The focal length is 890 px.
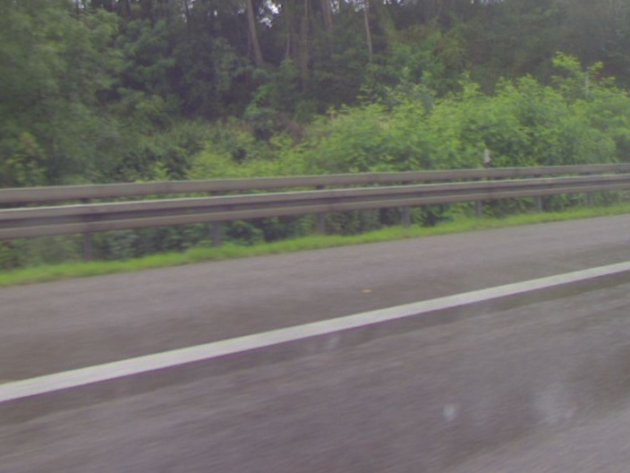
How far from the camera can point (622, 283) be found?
9178 millimetres

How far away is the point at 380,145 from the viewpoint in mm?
22633

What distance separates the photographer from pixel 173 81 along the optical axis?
50152 millimetres

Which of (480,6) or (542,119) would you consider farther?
(480,6)

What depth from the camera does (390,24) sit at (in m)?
46.9

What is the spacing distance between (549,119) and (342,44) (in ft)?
80.6

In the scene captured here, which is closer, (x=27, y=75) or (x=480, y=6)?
(x=27, y=75)

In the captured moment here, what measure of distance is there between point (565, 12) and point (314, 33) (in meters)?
13.4

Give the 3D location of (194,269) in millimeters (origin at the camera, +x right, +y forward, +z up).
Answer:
(-1332, 9719, -337)

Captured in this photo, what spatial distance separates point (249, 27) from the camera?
49.3 meters

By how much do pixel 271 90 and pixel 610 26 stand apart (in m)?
16.5

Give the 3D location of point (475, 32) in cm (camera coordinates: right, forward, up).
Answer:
(862, 4833, 1064)

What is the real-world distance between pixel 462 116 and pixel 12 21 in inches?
458

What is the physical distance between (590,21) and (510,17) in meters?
5.79

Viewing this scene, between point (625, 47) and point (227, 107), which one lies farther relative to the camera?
point (227, 107)

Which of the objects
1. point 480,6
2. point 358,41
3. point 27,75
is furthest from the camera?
point 480,6

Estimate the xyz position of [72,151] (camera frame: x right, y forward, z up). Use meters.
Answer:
(-5.82, 20.71, 1.92)

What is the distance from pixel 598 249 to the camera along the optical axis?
11.9 m

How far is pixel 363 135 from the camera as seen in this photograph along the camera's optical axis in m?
20.5

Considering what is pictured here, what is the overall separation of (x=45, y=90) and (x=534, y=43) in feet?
97.2

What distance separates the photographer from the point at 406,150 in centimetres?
2058

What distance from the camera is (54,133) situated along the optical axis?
21.2m

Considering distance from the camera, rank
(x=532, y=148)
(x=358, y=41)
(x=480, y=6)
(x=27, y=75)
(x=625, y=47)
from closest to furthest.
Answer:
(x=27, y=75) < (x=532, y=148) < (x=625, y=47) < (x=358, y=41) < (x=480, y=6)
